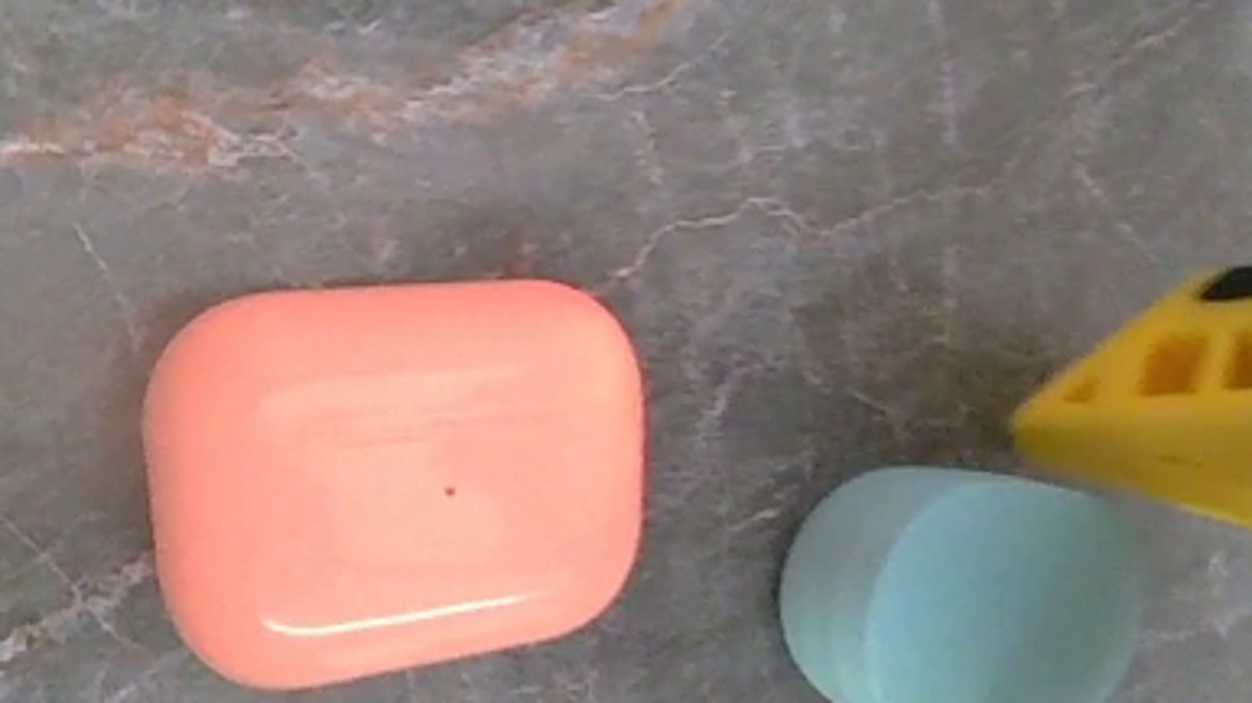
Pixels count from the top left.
| shallower of the salmon-pink charging case at pixel (395, 480) and the teal case at pixel (967, 610) | the salmon-pink charging case |
| the salmon-pink charging case at pixel (395, 480) width estimate | 2.3 inches |
